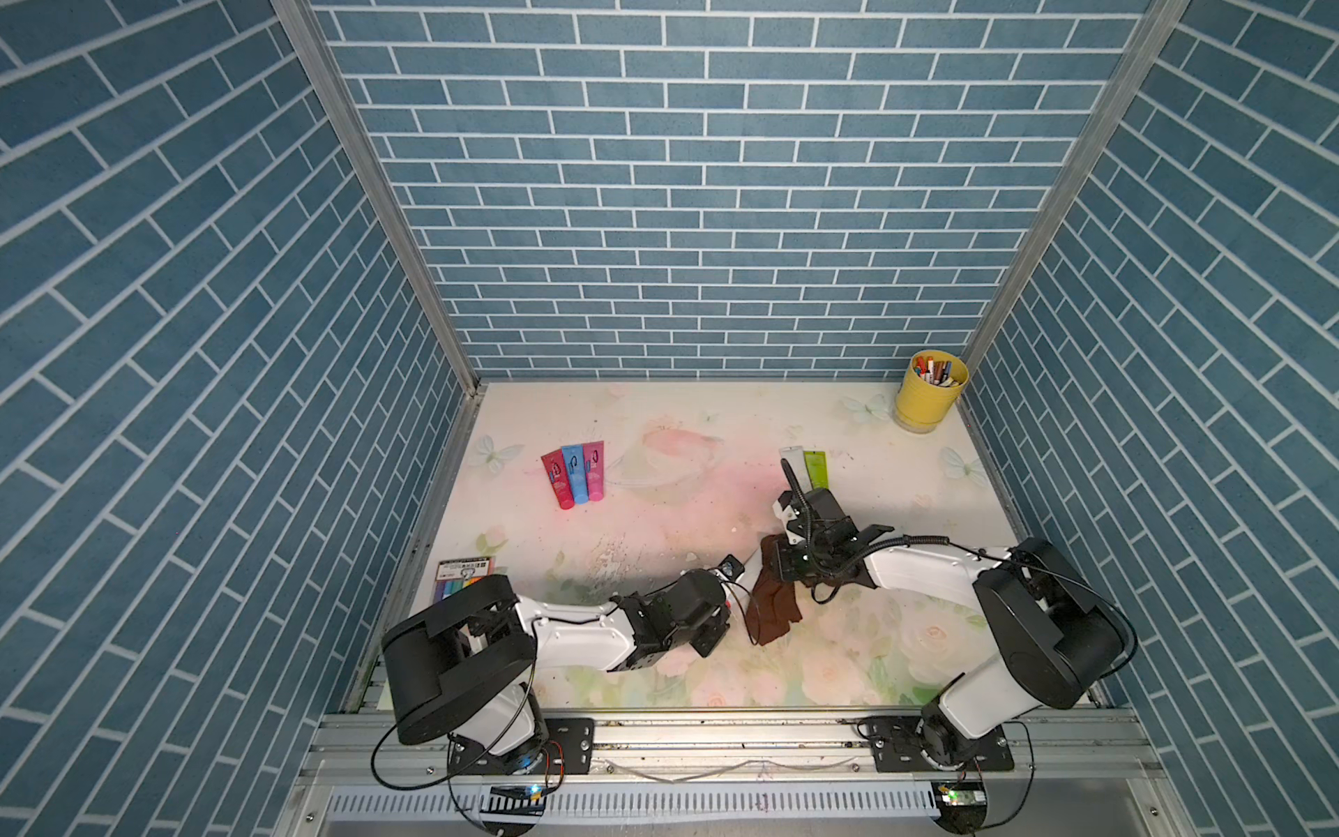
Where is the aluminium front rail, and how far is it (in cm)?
(671, 752), 75.7 cm
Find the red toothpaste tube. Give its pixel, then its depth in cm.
(554, 464), 106.1 cm
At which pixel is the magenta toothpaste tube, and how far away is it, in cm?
(593, 453), 108.1 cm
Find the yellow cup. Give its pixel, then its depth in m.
(934, 379), 1.095 m
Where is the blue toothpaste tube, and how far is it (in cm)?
(573, 454), 108.0 cm
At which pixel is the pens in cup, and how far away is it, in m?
(938, 372), 1.093 m
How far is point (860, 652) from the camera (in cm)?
84.4
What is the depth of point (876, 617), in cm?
87.7
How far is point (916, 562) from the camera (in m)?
0.595
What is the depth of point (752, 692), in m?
0.804
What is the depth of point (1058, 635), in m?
0.469
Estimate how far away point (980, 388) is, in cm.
120.4
